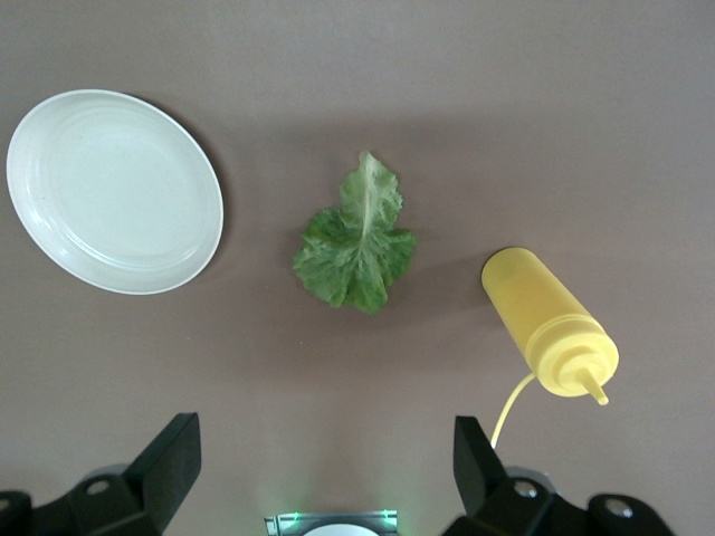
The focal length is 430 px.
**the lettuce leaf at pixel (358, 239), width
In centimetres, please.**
10.8cm

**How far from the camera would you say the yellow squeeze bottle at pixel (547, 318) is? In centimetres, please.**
34.0cm

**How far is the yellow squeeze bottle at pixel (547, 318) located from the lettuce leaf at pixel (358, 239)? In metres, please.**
0.192m

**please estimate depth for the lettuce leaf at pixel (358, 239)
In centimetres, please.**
43.8cm

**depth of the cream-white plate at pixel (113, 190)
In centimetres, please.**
42.1cm

